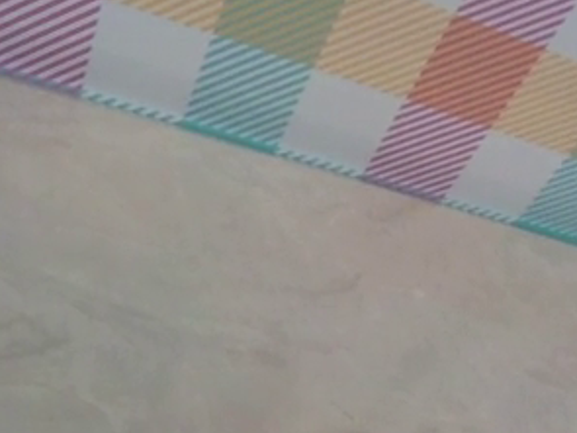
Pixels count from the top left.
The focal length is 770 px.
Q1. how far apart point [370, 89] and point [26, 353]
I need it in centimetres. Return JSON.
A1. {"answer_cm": 36.4}

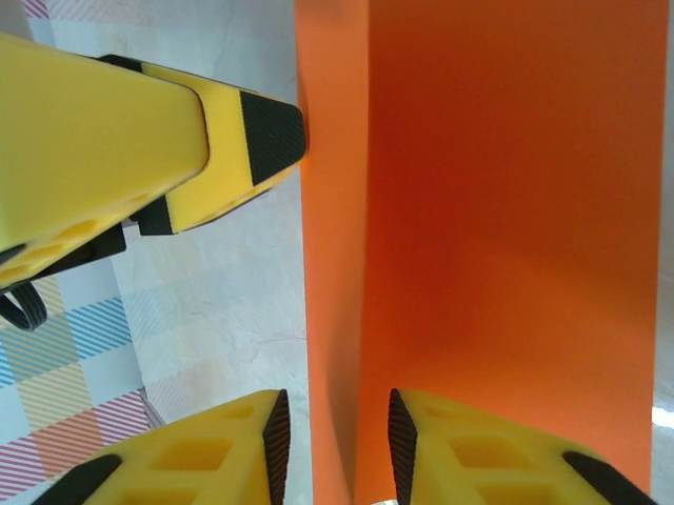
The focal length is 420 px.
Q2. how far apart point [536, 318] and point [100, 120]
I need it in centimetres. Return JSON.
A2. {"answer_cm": 10.4}

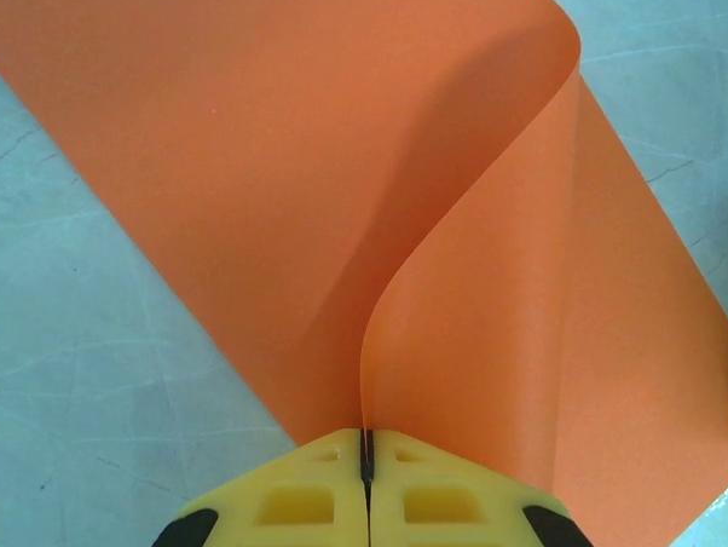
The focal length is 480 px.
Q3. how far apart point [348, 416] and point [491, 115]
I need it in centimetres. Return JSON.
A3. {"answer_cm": 6.9}

